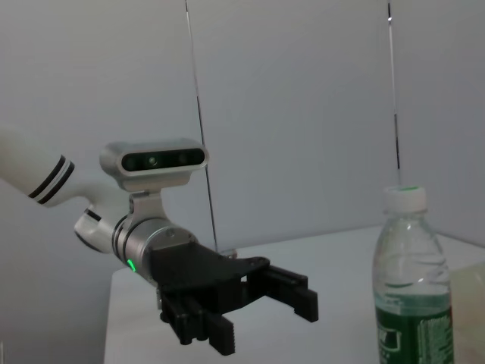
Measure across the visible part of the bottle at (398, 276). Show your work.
True size ≈ 5.9 cm
Edge pixels: (372, 278), (449, 273)
Apparent size = √((449 - 372)² + (278 - 273)²) = 77 px
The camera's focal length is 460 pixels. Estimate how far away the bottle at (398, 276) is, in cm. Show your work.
Depth = focal length · true size / apparent size = 460 · 5.9 / 77 = 35.2 cm
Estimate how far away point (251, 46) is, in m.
0.853
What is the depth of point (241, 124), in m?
0.869
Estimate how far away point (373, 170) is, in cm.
94.6
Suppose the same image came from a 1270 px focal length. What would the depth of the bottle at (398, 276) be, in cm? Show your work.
Depth = focal length · true size / apparent size = 1270 · 5.9 / 77 = 97.3 cm
